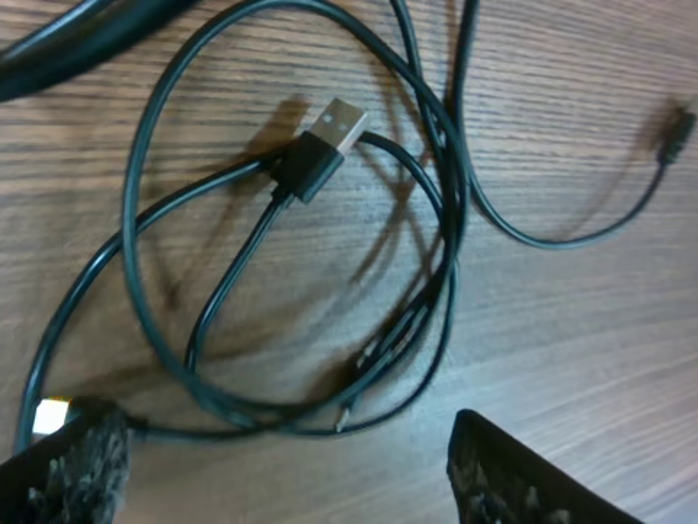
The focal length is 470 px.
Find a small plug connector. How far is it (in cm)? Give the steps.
Position in the image: (314, 157)
Opposite edges: (284, 192), (357, 107)
Span in the image = √((357 − 284)² + (192 − 107)²) = 112 px
Physical span ≈ 3.1 cm
Depth = focal length × physical span ÷ span in the image = 470 × 3.1 ÷ 112 = 13.0 cm
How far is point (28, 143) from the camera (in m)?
0.107
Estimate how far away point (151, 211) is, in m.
0.121
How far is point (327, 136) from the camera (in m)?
0.130
